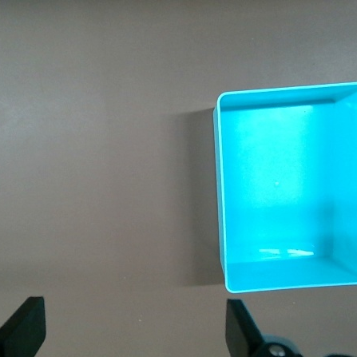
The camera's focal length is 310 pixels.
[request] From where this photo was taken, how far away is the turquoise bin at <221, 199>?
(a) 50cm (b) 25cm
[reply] (a)
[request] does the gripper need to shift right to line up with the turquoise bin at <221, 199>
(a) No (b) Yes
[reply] (b)
